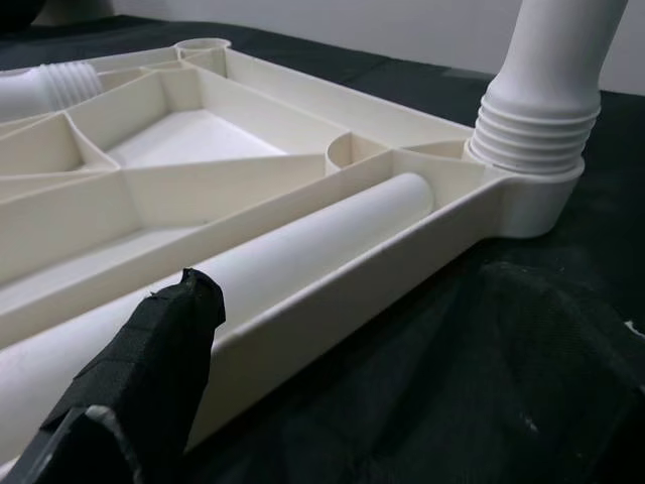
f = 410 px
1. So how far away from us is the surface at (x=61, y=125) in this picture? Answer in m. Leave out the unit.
0.25
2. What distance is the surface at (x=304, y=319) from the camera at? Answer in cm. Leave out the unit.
13
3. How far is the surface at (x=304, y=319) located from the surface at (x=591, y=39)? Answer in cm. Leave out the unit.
15
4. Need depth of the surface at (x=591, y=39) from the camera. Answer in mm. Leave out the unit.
157
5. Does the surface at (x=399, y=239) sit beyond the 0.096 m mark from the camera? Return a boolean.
True
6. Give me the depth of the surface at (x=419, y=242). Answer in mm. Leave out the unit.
150
